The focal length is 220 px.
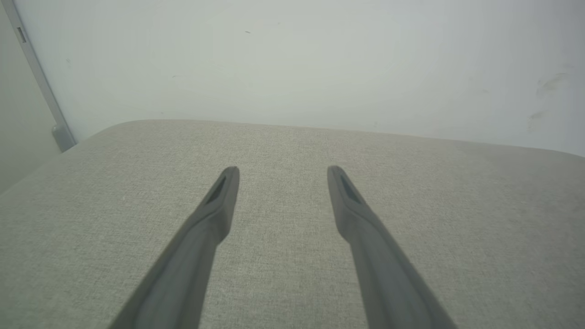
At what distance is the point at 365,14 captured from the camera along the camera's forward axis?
519 millimetres

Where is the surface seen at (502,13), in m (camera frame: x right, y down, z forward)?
(0.506, -0.346, 0.502)

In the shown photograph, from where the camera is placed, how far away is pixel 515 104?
0.615m

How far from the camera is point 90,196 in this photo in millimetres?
261

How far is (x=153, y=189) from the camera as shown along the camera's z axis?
0.275 m

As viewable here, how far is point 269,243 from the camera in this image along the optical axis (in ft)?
0.723

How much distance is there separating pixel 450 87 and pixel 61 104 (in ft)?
3.871

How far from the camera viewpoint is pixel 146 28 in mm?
550

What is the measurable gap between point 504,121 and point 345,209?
0.846 meters

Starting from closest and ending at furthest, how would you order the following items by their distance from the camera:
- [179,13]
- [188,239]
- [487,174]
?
[188,239] < [487,174] < [179,13]

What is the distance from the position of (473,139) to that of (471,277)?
2.103ft

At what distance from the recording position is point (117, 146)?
368 millimetres

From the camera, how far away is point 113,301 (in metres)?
0.168

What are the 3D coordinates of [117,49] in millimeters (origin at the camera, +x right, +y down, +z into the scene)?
(-471, -292, 580)

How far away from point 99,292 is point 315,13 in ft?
1.995

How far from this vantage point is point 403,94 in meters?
0.617

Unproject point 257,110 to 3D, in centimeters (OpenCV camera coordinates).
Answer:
(-10.1, -13.7, 65.4)

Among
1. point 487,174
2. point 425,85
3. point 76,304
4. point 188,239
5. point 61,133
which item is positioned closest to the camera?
point 188,239

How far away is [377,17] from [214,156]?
0.494m

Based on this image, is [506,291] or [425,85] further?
[425,85]

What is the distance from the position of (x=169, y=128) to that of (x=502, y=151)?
0.665m

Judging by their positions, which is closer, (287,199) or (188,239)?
(188,239)
